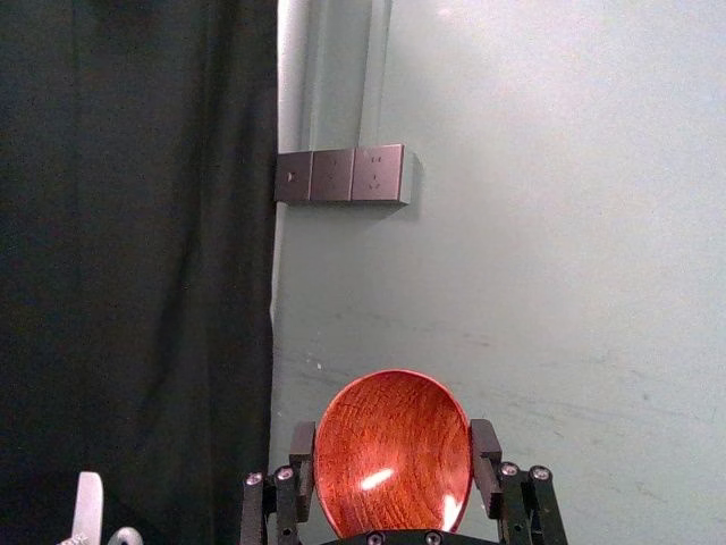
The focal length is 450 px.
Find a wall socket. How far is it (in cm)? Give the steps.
Pixel: (342, 175)
Edge pixels: (343, 150), (343, 201)
Size in pixels = 201 - 150 = 51 px
Real size ≈ 8.4 cm
Depth = focal length * real size / size in pixels = 450 * 8.4 / 51 = 74.1 cm
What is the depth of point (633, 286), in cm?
54.8
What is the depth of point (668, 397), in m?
0.527
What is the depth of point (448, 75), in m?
0.677
